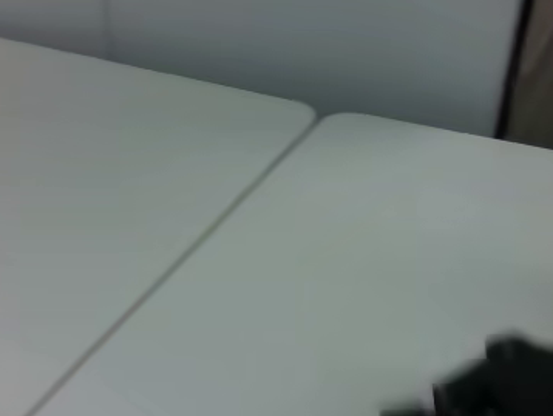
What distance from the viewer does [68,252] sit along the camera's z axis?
646 millimetres

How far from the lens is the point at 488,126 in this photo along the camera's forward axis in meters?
0.872

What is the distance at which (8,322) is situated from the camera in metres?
0.576

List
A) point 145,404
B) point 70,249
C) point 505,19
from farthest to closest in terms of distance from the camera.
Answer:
point 505,19, point 70,249, point 145,404

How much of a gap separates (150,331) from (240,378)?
70 mm

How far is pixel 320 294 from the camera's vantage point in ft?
2.022

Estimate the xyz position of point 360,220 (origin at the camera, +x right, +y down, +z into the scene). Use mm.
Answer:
(61, 9, 696)

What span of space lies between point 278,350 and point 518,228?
8.91 inches

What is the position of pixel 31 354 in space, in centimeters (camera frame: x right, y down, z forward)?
(-14.6, 8.8, 55.1)

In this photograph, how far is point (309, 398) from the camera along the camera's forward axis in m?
0.529

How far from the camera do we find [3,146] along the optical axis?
780 mm

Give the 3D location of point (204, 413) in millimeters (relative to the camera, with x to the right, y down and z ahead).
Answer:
(-40, 114, 515)

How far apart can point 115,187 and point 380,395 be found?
293 mm

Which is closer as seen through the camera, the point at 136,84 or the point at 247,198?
the point at 247,198

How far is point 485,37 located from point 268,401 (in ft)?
1.433

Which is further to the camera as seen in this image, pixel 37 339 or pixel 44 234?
pixel 44 234

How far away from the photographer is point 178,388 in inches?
20.94

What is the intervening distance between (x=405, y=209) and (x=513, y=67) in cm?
21.2

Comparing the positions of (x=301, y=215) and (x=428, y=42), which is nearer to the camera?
(x=301, y=215)

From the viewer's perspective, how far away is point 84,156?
30.24 inches

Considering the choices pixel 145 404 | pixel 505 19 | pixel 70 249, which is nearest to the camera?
pixel 145 404

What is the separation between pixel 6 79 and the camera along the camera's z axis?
896 mm

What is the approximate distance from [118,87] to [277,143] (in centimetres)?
18.4
